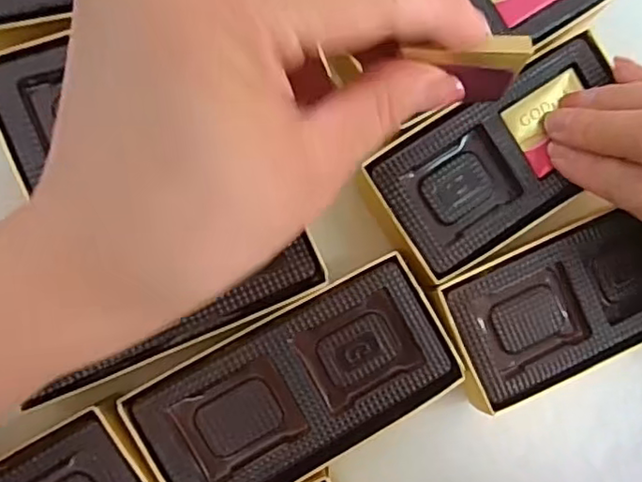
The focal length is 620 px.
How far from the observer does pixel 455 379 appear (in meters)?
0.236

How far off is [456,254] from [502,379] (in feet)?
0.175

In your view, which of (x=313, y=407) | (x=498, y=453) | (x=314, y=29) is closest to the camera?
(x=314, y=29)

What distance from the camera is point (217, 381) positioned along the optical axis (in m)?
0.238

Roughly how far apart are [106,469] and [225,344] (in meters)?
0.058

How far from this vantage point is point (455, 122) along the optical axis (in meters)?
0.248

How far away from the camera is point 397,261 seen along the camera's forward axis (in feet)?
0.779

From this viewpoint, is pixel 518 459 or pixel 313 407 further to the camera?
pixel 518 459

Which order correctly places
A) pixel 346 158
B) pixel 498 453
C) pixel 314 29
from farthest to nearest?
pixel 498 453
pixel 346 158
pixel 314 29

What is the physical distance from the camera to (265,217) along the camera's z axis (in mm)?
151

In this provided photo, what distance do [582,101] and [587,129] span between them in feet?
0.058

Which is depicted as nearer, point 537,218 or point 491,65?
point 491,65

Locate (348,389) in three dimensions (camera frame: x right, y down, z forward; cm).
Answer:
(1.1, 5.8, 24.0)

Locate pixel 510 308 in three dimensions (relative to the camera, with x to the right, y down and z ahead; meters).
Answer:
(0.078, 0.028, 0.246)

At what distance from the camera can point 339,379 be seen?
0.788 ft

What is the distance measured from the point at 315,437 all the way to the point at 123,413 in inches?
2.69

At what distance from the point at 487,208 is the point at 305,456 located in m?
0.122

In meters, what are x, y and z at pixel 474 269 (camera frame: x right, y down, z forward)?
(0.062, 0.011, 0.240)

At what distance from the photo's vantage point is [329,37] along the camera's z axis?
0.136m

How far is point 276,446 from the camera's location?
0.774 ft

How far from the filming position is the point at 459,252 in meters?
0.243

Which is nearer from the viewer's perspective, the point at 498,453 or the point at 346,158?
the point at 346,158

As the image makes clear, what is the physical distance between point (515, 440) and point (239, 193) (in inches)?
7.44
